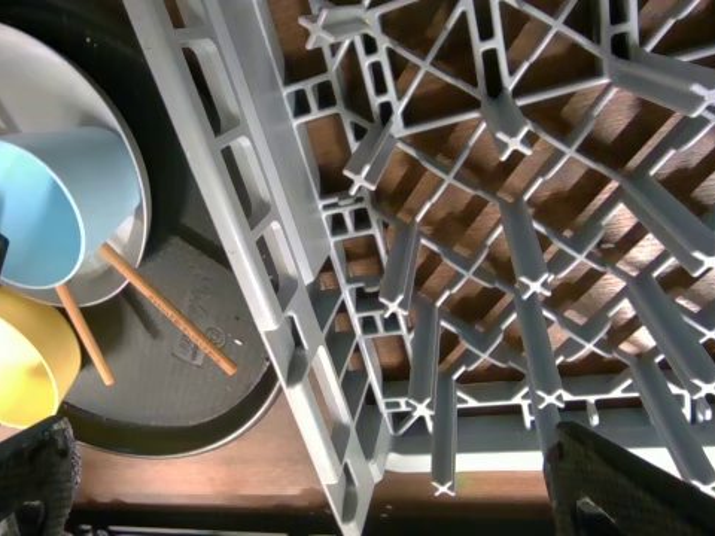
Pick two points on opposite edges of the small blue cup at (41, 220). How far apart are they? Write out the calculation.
Physical span: about 7.6 cm
Opposite edges: (32, 132), (49, 286)
Span in pixels = sqrt((49 - 32)^2 + (286 - 132)^2) = 155 px
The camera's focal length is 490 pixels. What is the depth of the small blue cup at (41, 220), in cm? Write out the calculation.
Depth = focal length * physical span / span in pixels = 490 * 7.6 / 155 = 24.0 cm
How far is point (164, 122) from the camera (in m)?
0.28
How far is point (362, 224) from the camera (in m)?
0.27
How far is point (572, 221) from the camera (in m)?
0.25
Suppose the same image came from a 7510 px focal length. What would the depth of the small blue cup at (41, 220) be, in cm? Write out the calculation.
Depth = focal length * physical span / span in pixels = 7510 * 7.6 / 155 = 368.2 cm
